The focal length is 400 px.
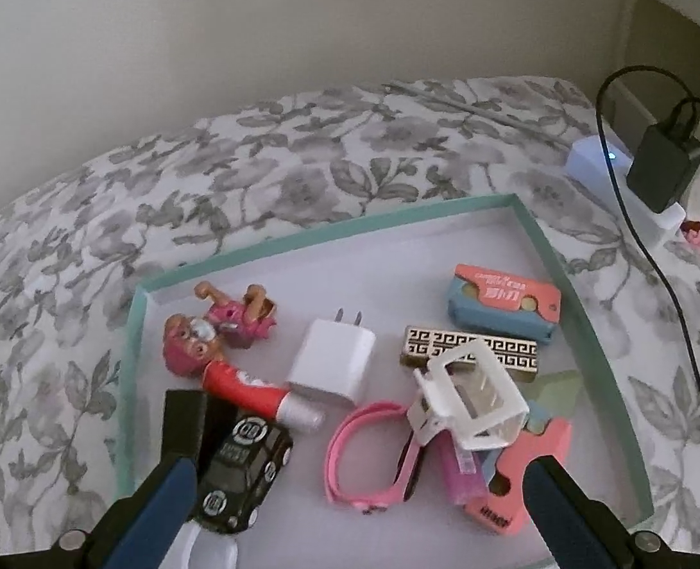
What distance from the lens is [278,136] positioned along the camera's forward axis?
0.404m

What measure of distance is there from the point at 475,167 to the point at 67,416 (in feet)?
1.327

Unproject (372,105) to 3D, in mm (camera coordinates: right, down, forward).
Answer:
(24, -203, 414)

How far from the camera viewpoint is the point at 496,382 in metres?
0.172

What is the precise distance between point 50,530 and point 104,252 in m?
0.266

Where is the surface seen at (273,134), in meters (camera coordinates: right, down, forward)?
(-0.083, -0.167, 0.409)

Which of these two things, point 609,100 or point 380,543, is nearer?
point 380,543

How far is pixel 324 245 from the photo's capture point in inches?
10.98

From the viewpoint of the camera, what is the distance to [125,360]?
235 millimetres

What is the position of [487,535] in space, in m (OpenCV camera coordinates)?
(0.072, 0.127, 0.165)

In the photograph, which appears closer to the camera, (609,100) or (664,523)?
(664,523)

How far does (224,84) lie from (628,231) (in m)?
0.507

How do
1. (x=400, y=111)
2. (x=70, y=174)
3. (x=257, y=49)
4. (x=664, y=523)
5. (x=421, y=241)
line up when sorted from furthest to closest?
(x=70, y=174), (x=257, y=49), (x=400, y=111), (x=421, y=241), (x=664, y=523)

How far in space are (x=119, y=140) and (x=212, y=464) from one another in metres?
0.555

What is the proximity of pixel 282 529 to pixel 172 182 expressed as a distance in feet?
1.184

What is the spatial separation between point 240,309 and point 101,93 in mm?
477

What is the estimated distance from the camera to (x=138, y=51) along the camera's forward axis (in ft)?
1.371

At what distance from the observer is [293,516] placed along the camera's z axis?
0.615 ft

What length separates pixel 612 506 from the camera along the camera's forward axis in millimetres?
158

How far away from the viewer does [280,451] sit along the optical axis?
194 mm

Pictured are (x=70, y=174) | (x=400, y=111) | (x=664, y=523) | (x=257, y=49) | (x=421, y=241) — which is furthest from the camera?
(x=70, y=174)

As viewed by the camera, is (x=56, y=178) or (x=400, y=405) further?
(x=56, y=178)

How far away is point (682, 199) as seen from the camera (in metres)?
0.272
